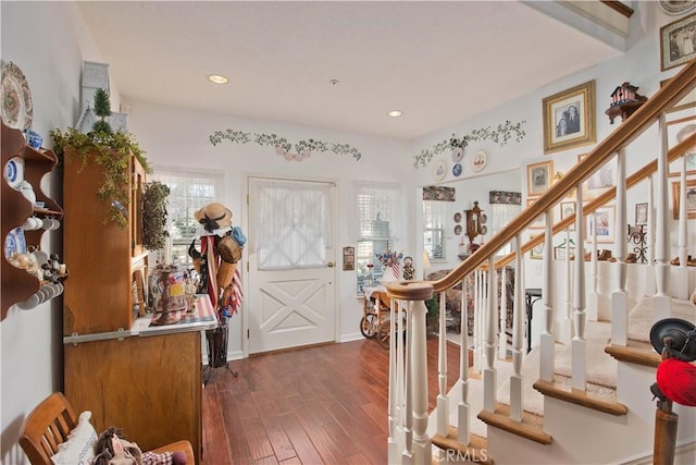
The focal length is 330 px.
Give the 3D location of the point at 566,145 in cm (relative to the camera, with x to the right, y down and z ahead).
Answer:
(186, -74, 280)

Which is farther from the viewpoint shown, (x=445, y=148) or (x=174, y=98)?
(x=445, y=148)

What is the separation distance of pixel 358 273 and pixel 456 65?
2.73 metres

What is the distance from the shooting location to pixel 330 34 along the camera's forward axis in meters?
2.17

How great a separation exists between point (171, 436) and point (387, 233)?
342 centimetres

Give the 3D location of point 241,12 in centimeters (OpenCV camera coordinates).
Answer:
(-63, -131, 195)

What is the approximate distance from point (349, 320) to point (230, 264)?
1.94 m

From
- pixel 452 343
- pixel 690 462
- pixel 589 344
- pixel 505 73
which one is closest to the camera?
pixel 690 462

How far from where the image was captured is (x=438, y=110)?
3570 mm

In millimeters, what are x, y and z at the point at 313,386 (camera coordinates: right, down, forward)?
(-314, 1405, 3010)

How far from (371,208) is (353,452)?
299cm

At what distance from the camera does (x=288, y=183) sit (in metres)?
3.99

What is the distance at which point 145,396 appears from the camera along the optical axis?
1.70m

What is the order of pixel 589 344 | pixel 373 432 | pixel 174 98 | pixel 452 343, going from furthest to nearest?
1. pixel 452 343
2. pixel 174 98
3. pixel 373 432
4. pixel 589 344

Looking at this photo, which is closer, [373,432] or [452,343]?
[373,432]

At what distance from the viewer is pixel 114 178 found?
1.63 metres

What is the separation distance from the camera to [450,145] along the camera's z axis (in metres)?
4.04

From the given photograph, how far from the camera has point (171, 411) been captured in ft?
5.74

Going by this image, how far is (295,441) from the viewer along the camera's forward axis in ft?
7.21

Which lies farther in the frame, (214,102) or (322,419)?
(214,102)

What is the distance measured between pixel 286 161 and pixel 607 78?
312cm

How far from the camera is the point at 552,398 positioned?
1249 millimetres

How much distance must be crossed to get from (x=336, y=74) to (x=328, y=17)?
0.72 metres
